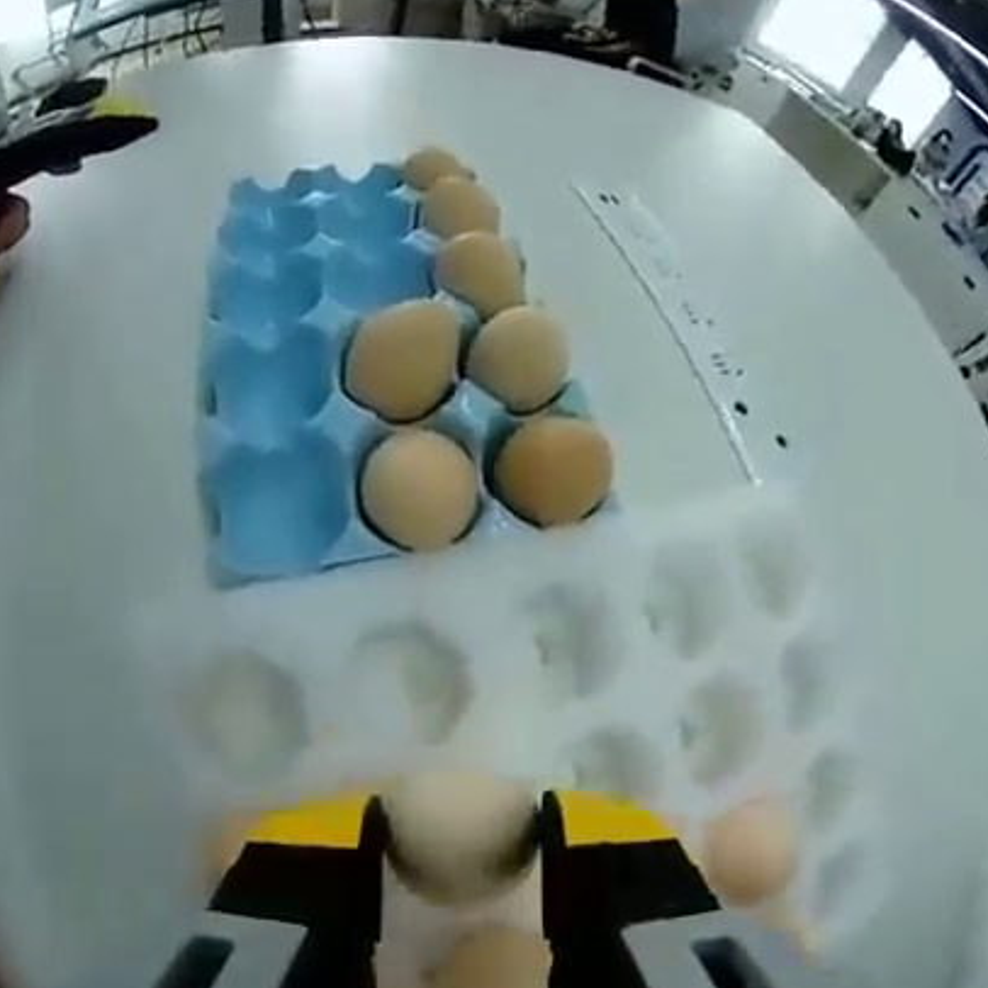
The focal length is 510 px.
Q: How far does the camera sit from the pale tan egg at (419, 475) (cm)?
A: 16.2
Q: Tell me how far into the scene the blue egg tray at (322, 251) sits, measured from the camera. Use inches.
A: 7.6
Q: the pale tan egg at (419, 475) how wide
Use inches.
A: 1.5
